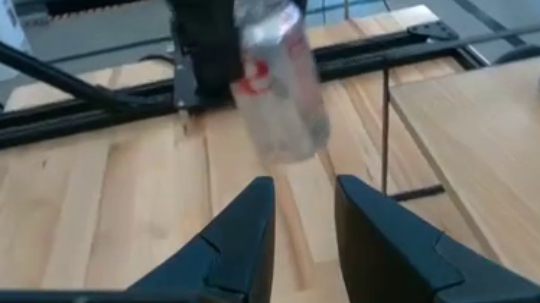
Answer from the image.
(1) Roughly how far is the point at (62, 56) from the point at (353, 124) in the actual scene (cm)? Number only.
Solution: 266.7
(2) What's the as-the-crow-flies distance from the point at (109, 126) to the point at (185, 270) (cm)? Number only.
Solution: 67.1
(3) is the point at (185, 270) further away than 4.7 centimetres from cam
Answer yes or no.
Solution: yes
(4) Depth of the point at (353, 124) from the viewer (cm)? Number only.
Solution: 62.1
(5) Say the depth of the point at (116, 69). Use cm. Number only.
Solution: 82.3
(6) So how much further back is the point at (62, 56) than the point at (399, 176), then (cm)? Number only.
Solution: 229.4
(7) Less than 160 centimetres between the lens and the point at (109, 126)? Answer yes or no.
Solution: yes
